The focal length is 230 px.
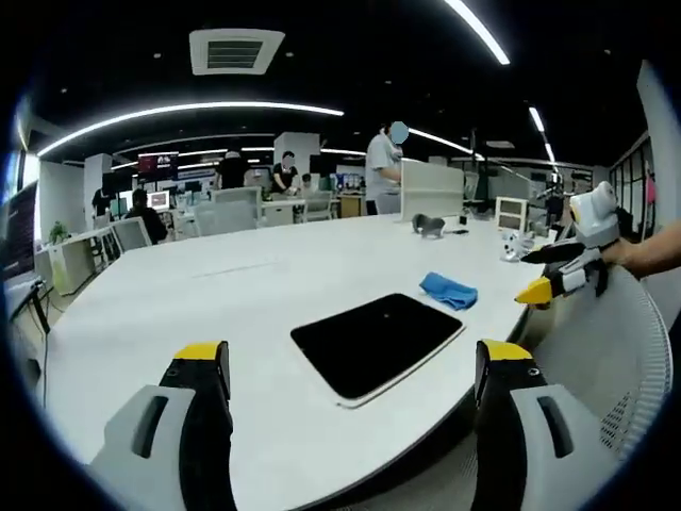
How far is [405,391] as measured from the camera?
0.687 feet

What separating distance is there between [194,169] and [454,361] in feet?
21.67

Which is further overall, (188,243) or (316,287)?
(188,243)

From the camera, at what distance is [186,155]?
447.8 cm

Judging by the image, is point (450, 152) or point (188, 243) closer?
point (188, 243)

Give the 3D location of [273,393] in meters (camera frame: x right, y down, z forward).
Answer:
(-0.085, 0.158, 0.203)

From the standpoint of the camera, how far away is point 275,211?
2913mm

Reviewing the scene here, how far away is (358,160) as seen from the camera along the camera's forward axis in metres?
5.77

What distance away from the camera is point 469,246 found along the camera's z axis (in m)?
0.80

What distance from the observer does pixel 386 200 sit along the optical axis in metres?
1.75

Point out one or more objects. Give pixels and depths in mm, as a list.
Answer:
- table (213, 319): 329 mm

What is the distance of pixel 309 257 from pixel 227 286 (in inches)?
11.06

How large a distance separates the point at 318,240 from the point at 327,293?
482mm

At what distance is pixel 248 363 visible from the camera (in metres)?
0.24

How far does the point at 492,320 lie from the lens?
32.3cm

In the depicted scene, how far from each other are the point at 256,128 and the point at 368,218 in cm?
527.8

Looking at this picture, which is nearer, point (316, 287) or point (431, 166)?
point (316, 287)

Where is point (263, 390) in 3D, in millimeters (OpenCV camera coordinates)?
(-98, 158, 205)
